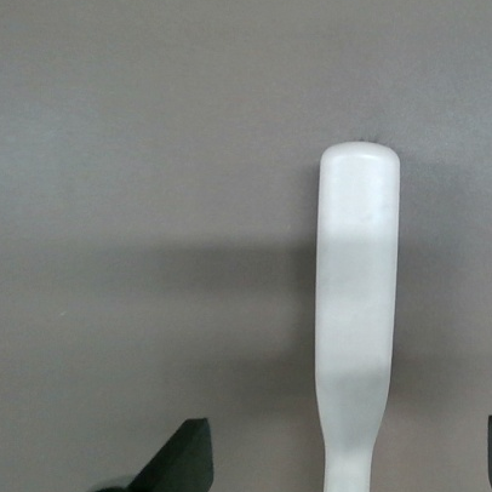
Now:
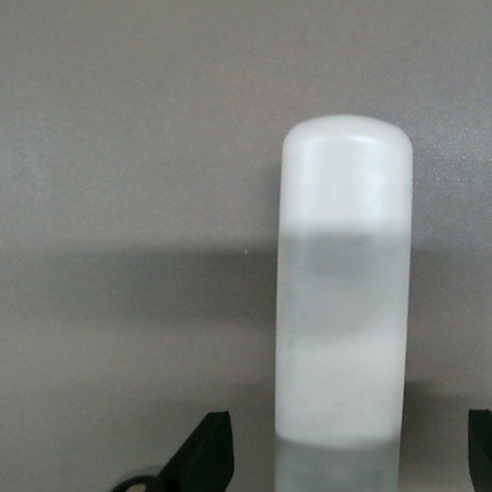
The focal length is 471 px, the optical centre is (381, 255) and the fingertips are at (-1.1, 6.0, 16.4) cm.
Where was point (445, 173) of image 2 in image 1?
[426, 173]
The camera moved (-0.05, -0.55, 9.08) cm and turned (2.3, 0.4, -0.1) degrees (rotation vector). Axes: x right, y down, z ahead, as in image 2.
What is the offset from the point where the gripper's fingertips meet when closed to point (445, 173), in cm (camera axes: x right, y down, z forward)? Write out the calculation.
Match in image 1: (426, 173)
Lens distortion: small
Corrected for the turn = (426, 173) rotated by (-2.3, -0.4, 0.1) degrees = (423, 192)
Shift in x = 423 - 445 = -22 px
Pixels from centre = 423 - 381 = 42 px
Depth = (focal length · move right - pixels from centre · move ahead) / shift = (471 · (-0.05) - 42 · 9.08) / (-22) = (-23.55 - 381.36) / (-22) = -404.91 / (-22) = 18.4 cm
Right of the camera = (x - centre x) · depth / focal length = (445 - 381) · 18.4 / 471 = 2.5 cm
Down from the camera = (y - centre y) · depth / focal length = (173 - 255) · 18.4 / 471 = -3.2 cm
From the fingertips = (right, down, depth) - fingertips = (2.5, -3.2, 18.4) - (-1.1, 6.0, 16.4) = (3.6, -9.2, 2.0) cm
Between the fingers? no
